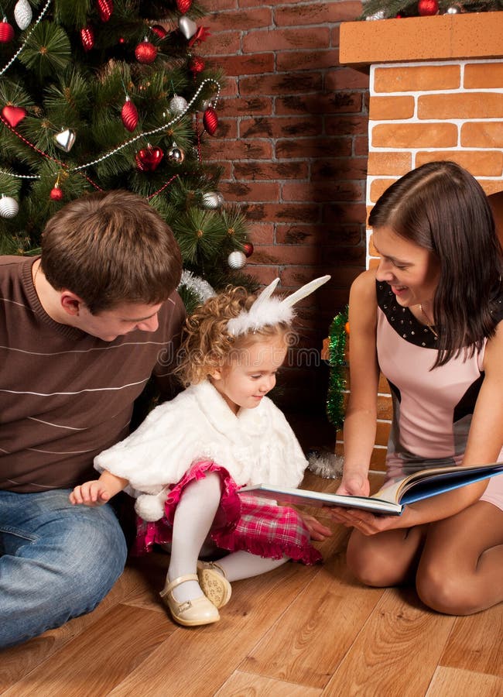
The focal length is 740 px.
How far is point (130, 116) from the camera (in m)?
1.808
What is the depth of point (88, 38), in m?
1.846
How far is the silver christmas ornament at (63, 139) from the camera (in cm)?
178.5
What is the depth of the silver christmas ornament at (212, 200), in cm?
203.9
